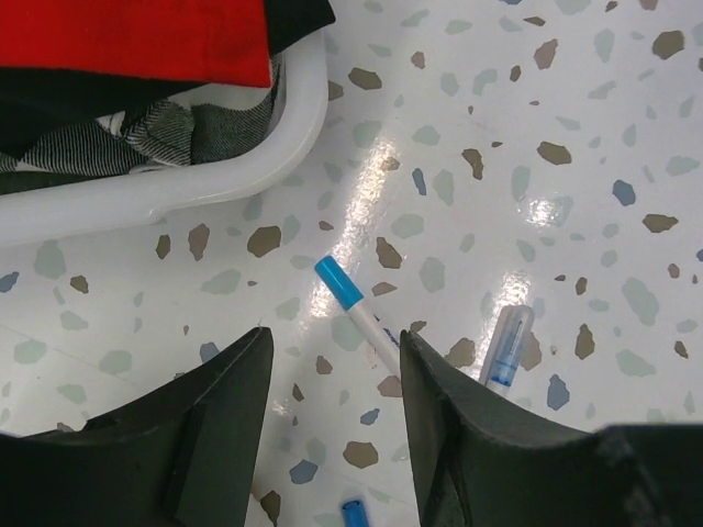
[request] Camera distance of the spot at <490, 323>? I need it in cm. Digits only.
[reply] 23.9
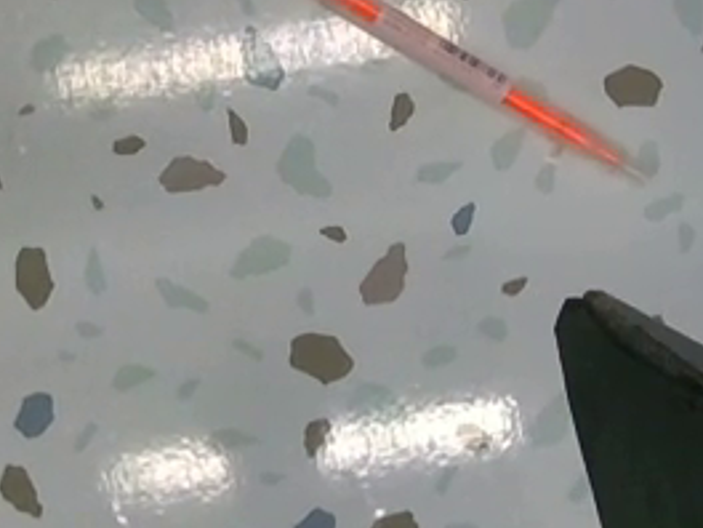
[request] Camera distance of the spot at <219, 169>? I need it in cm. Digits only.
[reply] 34.2
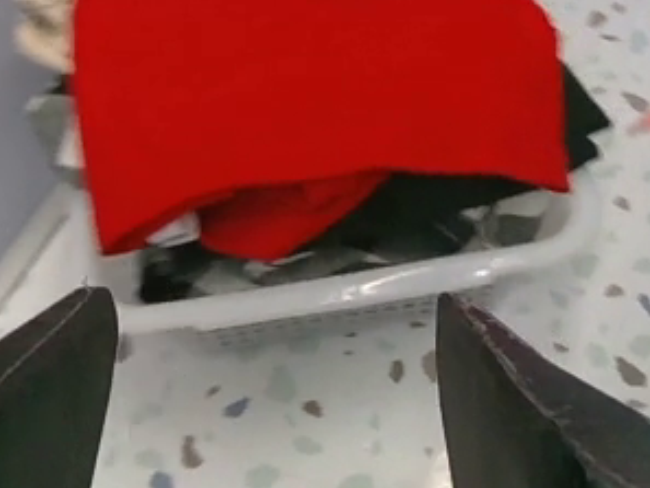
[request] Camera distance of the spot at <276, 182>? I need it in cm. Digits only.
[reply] 37.3
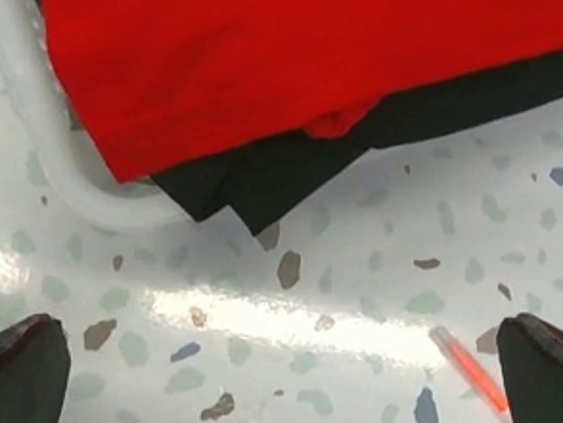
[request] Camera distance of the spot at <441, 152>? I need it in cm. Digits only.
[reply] 42.6
